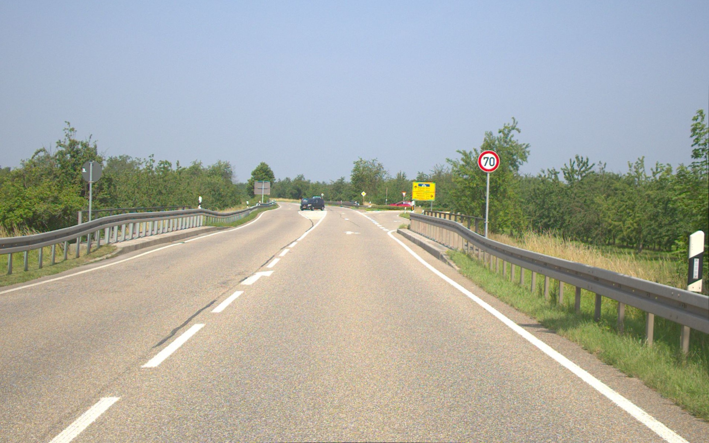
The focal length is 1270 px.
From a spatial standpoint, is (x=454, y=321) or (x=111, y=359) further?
(x=454, y=321)

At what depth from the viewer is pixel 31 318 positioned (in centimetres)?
1607

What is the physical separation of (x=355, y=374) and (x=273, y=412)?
6.91 ft

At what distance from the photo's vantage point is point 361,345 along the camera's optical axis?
13469 mm

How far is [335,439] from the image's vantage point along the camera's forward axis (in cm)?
814

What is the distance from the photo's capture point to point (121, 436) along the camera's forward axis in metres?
8.12

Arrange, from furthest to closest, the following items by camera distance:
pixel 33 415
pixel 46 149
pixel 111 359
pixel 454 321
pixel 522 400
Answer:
pixel 46 149 > pixel 454 321 > pixel 111 359 > pixel 522 400 > pixel 33 415

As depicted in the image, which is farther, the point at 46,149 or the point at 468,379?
the point at 46,149

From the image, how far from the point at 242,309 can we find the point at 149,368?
646 cm

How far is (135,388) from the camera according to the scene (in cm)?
1024

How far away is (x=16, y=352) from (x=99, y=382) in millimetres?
2252

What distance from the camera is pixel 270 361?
12056 millimetres

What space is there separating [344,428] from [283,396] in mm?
1457

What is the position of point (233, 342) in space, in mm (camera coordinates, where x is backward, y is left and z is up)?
(-13641, 1275, -1341)

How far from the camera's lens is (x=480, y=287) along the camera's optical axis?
22.8 meters

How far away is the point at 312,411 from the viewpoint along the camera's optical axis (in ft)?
30.3

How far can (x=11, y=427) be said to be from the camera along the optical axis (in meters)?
8.39

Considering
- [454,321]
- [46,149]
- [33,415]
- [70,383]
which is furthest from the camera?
[46,149]

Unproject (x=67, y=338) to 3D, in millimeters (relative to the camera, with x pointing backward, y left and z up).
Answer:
(-13786, 3107, -1316)

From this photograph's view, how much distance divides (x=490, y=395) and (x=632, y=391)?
1185mm

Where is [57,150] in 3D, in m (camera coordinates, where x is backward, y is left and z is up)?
(-73.83, 17.19, 3.87)

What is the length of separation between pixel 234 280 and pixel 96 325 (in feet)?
30.7

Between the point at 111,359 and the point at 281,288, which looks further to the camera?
the point at 281,288
